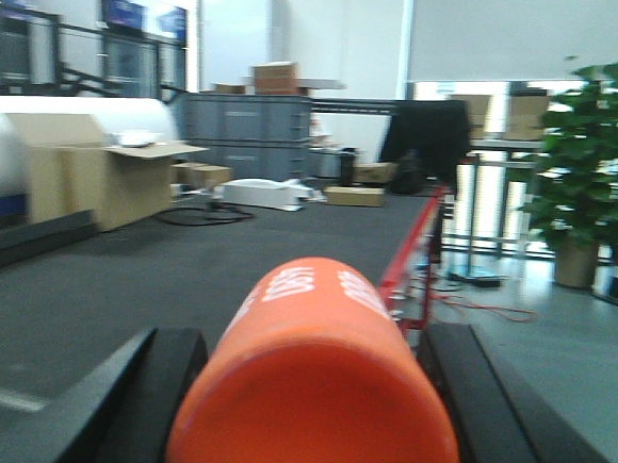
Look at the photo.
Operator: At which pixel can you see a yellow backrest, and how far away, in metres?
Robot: not in view
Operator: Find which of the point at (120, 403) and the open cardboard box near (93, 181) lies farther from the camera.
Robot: open cardboard box near (93, 181)
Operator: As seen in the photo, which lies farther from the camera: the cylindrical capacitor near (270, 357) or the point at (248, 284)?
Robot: no cylindrical capacitor in view
